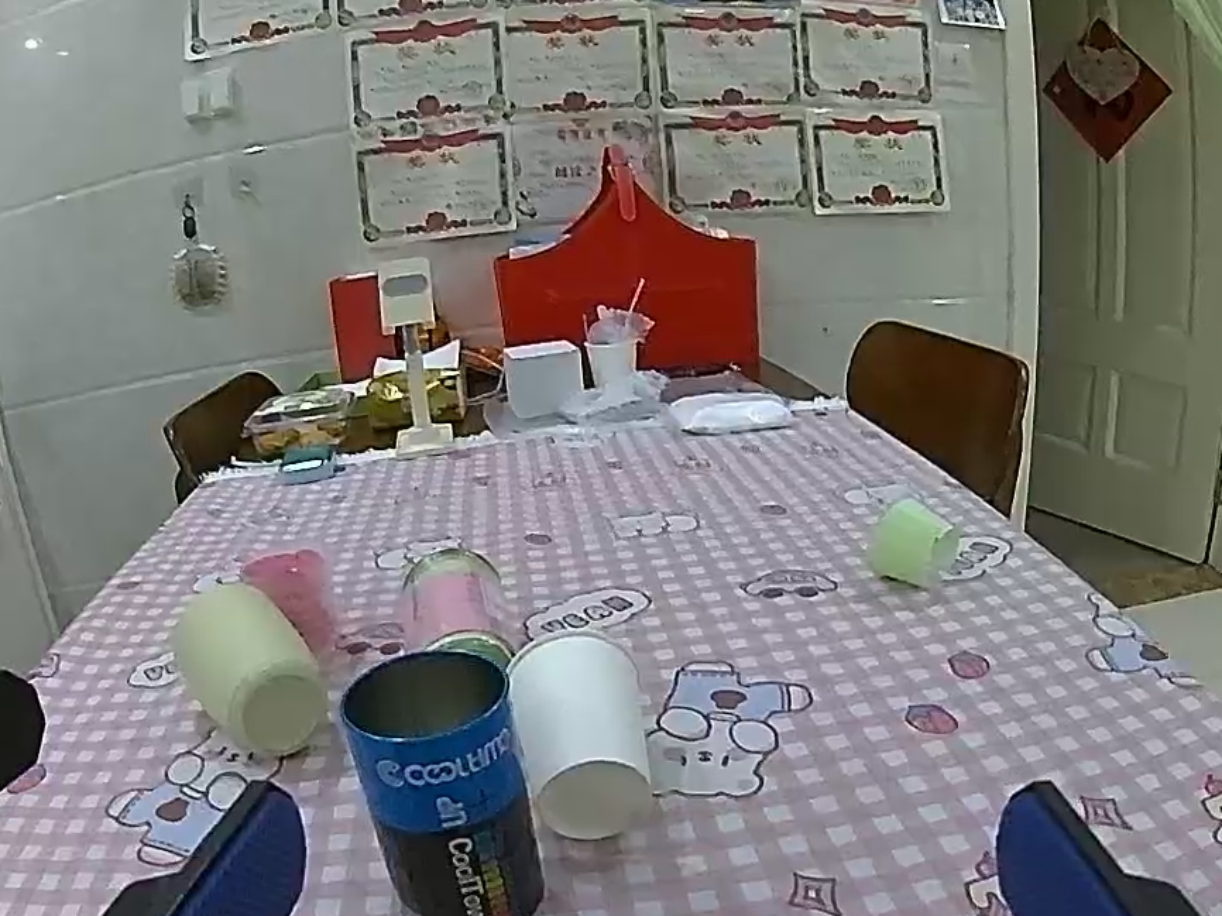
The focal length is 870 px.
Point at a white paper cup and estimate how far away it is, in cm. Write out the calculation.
Pixel: (576, 700)
Edges: (569, 636), (594, 839)
Span in pixels = √((594 − 569)² + (839 − 636)²) = 205 px
Real span ≈ 10.2 cm
Distance from the camera = focal length × real span ÷ span in pixels = 870 × 10.2 ÷ 205 = 43.3 cm
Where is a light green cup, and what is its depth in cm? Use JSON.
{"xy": [239, 655], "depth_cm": 45.0}
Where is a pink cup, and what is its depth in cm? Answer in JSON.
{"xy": [294, 579], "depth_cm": 55.3}
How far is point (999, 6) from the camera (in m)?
1.412
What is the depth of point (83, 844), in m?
0.385
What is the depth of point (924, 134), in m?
1.499
